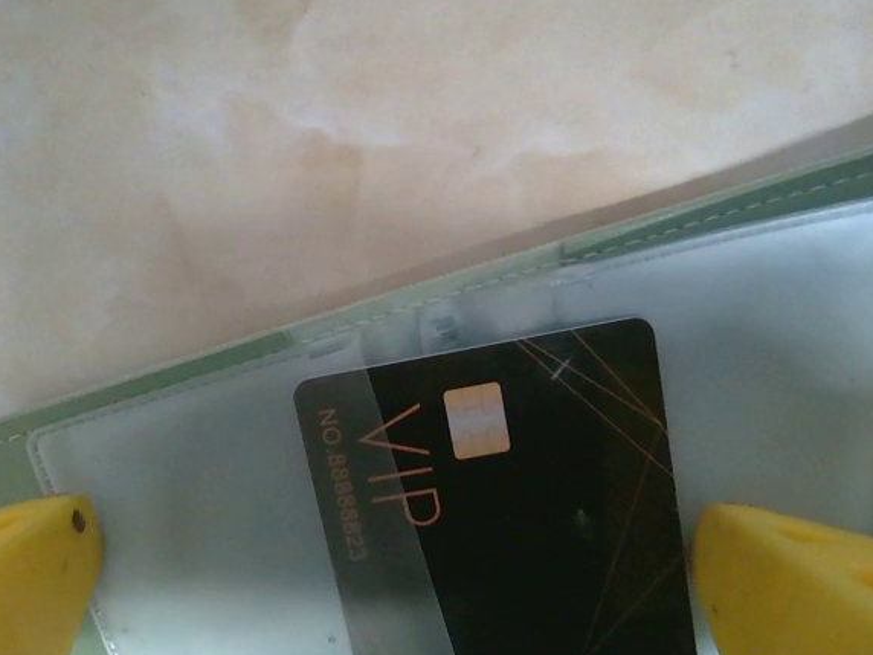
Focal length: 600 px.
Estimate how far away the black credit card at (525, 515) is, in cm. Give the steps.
Real size ≈ 5.4 cm
Edge pixels: (328, 545), (675, 493)
Size in the image = √((675 − 328)² + (545 − 493)²) = 351 px
Distance from the camera = focal length × real size / size in the image = 600 × 5.4 / 351 = 9.2 cm
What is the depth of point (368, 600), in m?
0.095
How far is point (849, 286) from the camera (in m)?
0.086
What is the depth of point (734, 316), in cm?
8.7
